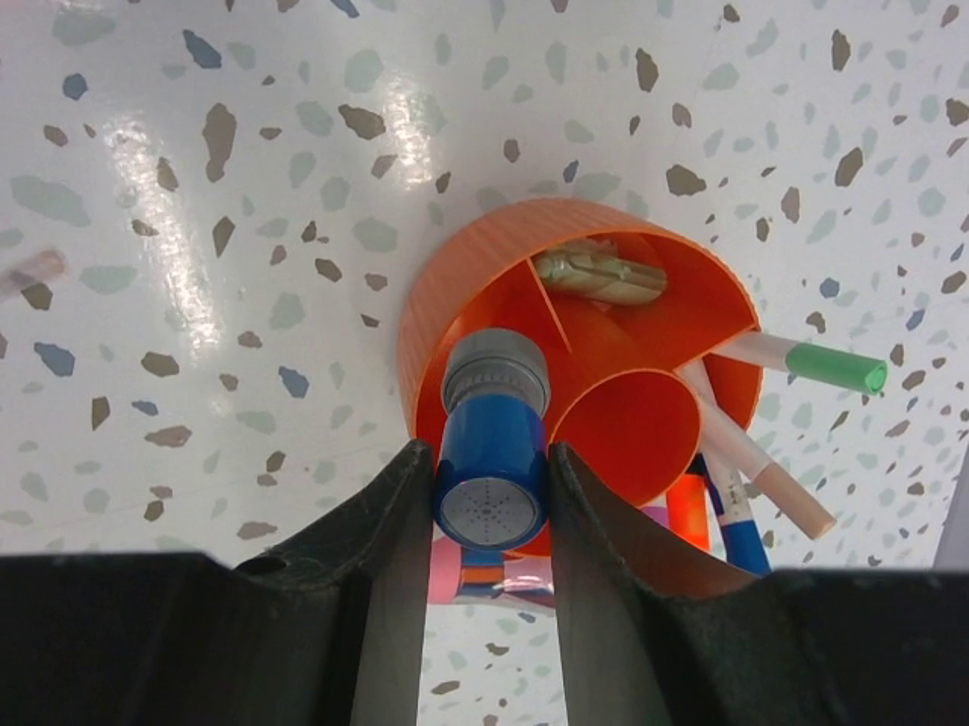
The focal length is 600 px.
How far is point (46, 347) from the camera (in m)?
0.26
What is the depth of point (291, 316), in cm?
28.5
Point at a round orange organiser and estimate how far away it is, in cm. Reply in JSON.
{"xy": [624, 409], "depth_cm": 25.3}
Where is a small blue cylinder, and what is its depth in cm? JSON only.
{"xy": [489, 492], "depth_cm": 12.7}
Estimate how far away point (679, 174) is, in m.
0.30
